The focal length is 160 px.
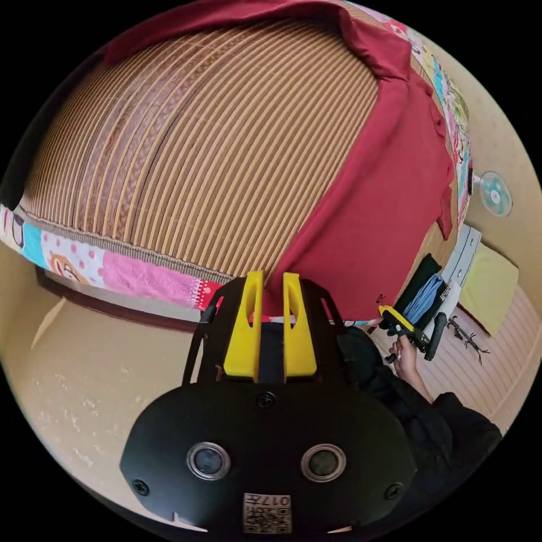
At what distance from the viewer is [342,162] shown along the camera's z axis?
0.559ft

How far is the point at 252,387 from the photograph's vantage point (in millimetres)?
50

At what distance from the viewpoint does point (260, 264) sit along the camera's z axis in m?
0.204

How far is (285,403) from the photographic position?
4.5 cm

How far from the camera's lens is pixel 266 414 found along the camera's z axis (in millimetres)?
41
